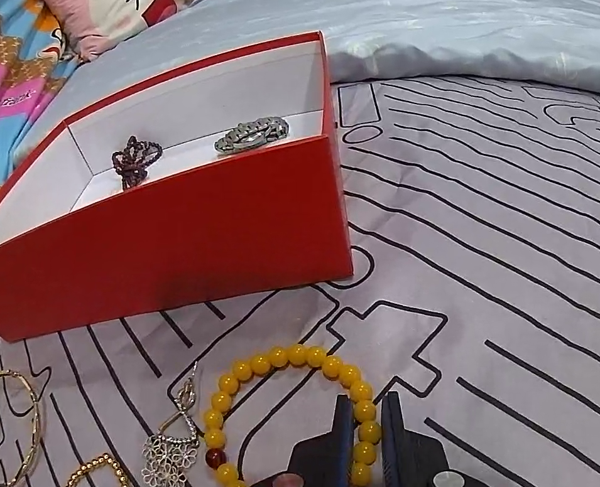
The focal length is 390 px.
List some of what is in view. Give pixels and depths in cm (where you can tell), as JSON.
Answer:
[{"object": "silver flower pendant", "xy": [172, 448], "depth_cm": 12.6}, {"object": "yellow bead bracelet", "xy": [298, 411]}, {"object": "pale blue quilt", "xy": [492, 16], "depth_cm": 35.8}, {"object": "grey striped bedsheet", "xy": [585, 280], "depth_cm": 13.0}]

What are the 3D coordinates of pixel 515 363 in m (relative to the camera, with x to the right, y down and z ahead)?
(0.074, 0.040, 0.116)

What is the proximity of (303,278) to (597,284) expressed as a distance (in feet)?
0.413

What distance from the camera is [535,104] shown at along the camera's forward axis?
0.248 meters

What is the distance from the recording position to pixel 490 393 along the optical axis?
11.1 cm

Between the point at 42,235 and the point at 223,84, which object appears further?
the point at 223,84

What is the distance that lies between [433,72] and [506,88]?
0.063 metres

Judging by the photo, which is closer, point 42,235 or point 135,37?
point 42,235

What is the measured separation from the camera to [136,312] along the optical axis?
0.177 metres

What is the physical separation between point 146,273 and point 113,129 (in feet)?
0.660

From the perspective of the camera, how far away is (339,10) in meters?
0.444

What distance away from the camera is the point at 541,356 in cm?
11.4

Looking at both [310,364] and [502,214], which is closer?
[310,364]

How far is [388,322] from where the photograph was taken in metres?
0.142

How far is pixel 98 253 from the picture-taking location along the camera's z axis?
0.147 metres

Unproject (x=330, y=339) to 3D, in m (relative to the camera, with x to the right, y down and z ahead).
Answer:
(0.011, 0.036, 0.143)

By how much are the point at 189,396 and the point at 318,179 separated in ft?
0.309

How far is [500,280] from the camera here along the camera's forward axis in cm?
14.2
